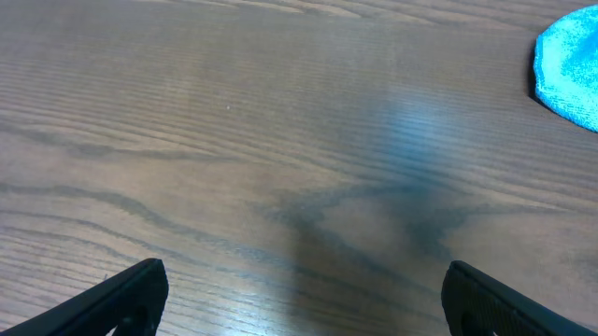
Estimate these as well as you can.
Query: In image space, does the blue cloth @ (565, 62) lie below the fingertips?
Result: No.
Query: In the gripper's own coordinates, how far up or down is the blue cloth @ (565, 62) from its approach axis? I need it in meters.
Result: 0.042m up.
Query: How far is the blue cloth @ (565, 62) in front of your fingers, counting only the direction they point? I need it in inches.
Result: 7.7in.
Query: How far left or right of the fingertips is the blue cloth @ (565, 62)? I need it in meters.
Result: 0.221m right.
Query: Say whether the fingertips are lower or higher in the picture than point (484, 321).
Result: Higher.
